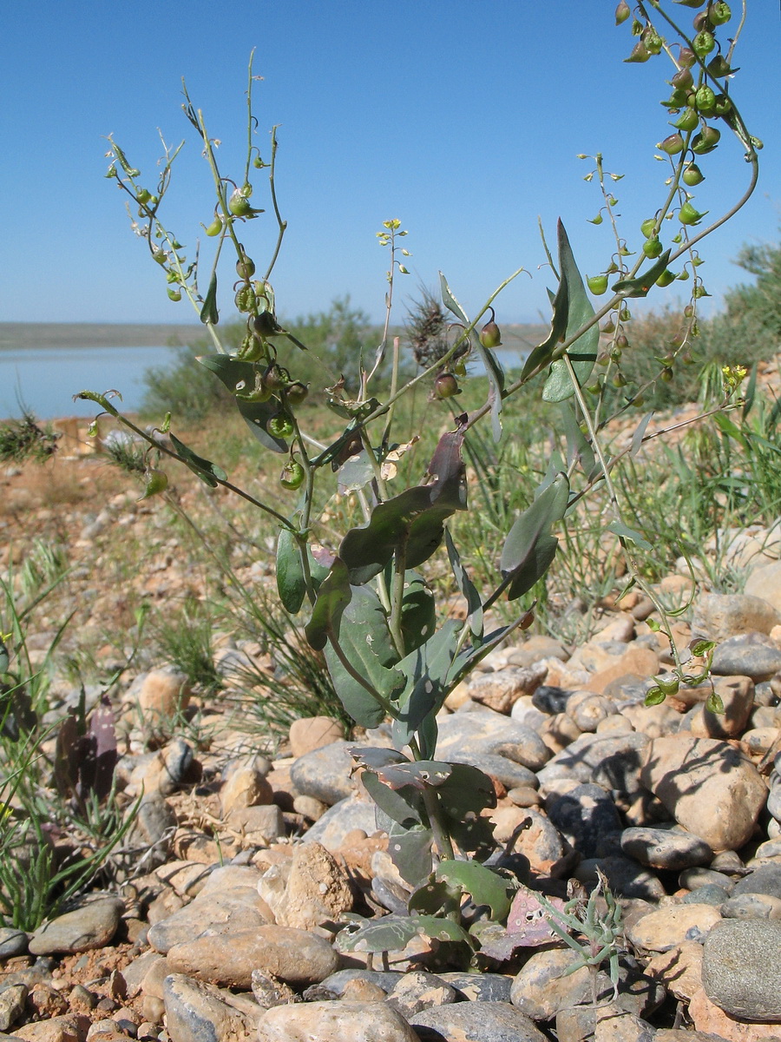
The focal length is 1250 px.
measured distance the large rock located at (706, 788) to point (567, 813): 0.063 m
farther object (point (393, 691) | the dark gray rock located at (79, 927)): the dark gray rock located at (79, 927)
camera range to the pebble located at (255, 953): 0.458 m
point (169, 770) farther than the large rock located at (706, 788) by: 0.150 m
